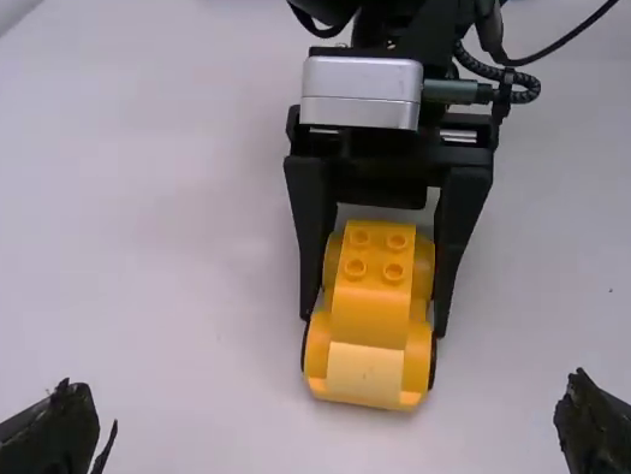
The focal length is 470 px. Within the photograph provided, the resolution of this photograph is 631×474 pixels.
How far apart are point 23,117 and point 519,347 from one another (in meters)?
0.416

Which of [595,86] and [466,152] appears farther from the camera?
[595,86]

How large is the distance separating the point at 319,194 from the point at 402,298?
0.061 meters

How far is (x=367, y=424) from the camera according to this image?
217mm

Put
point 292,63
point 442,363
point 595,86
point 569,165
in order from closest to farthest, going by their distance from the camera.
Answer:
point 442,363 < point 569,165 < point 595,86 < point 292,63

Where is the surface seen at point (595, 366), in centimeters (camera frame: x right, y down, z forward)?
(13.6, 6.3, 22.5)

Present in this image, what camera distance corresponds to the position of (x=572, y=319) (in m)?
0.241

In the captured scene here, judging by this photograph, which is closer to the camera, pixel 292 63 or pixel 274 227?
pixel 274 227

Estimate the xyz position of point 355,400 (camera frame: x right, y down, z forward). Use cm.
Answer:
(1.8, 7.3, 21.1)

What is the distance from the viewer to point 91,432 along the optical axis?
9.4 centimetres

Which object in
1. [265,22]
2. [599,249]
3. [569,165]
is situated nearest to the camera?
[599,249]

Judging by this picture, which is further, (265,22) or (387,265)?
(265,22)

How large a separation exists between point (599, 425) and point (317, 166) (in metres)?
0.159

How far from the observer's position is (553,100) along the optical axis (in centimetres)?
35.5

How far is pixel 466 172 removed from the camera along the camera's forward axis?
0.209 m

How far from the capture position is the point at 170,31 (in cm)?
47.0

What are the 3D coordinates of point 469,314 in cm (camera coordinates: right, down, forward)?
(8.2, 4.1, 24.8)

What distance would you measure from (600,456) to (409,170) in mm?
160

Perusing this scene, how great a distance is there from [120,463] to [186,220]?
14.7cm

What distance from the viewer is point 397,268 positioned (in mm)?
205

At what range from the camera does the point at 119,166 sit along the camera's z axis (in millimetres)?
346

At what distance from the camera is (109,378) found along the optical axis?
0.792 ft

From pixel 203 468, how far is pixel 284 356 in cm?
6.3
